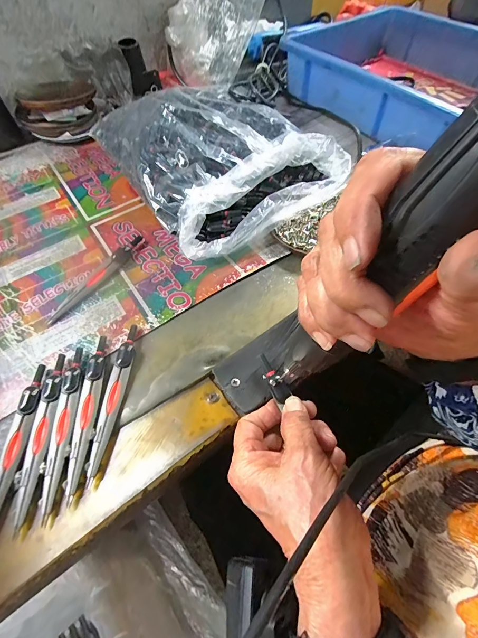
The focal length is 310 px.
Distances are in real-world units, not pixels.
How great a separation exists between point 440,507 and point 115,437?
26.7 cm

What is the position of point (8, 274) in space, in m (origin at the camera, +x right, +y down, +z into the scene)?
(-0.253, -0.048, 0.339)

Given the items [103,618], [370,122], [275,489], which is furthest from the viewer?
[370,122]

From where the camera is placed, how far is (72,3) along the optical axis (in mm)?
468

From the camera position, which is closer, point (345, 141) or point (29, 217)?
point (29, 217)

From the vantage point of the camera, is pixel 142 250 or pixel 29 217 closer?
pixel 142 250

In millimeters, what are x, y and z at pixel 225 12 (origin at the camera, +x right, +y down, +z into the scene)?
(-21, -466, 472)

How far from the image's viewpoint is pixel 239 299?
31.2cm

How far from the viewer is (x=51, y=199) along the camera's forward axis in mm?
409

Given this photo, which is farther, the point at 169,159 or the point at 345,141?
the point at 345,141

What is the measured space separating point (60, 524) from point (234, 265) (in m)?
0.261

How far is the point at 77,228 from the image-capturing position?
0.377 meters

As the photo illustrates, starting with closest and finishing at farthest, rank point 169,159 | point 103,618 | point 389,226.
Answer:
point 389,226
point 103,618
point 169,159

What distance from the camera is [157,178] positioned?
1.192 ft

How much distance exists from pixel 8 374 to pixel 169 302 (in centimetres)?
15.4

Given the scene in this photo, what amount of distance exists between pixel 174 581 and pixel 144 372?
0.279m

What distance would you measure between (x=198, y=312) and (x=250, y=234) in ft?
0.348

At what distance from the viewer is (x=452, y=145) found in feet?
0.305

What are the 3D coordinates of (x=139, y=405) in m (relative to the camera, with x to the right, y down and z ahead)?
(-0.081, 0.071, 0.252)

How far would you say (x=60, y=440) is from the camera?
23.5cm

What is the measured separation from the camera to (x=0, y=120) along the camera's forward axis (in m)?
0.455

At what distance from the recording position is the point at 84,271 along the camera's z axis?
34.1 cm

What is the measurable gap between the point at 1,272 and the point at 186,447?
28.7 centimetres
